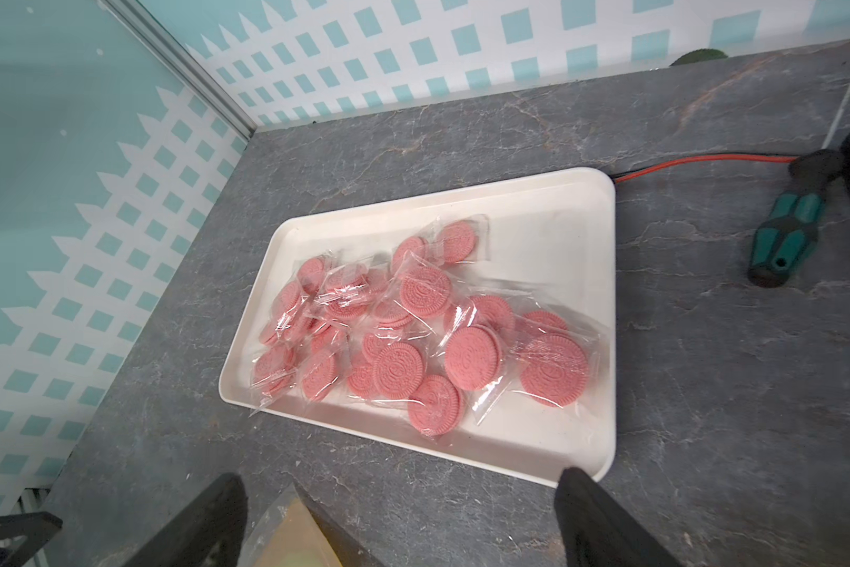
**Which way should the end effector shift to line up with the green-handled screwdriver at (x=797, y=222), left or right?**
For alignment with the green-handled screwdriver at (x=797, y=222), the direction of travel is right.

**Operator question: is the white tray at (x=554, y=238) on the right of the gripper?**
yes

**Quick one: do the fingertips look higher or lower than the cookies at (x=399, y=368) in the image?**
The fingertips are lower in the image.

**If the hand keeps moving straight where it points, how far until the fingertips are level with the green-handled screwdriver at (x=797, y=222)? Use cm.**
The axial distance from the jaws to the green-handled screwdriver at (x=797, y=222) is 14.4 cm.

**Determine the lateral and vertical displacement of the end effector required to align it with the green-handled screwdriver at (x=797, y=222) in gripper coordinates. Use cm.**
In the gripper frame, pointing the fingers straight at the green-handled screwdriver at (x=797, y=222) calls for a shift of 23.6 cm right and 3.2 cm up.

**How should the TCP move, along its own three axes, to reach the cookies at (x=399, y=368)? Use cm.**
Using the gripper's own axes, the move from the fingertips to the cookies at (x=399, y=368) is 0.2 cm right, 9.3 cm down and 17.8 cm forward.

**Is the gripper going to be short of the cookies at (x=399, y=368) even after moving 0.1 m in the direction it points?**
yes

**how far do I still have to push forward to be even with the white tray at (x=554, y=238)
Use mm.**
The white tray at (x=554, y=238) lies ahead of the gripper tips, along the gripper axis, by 227 mm.

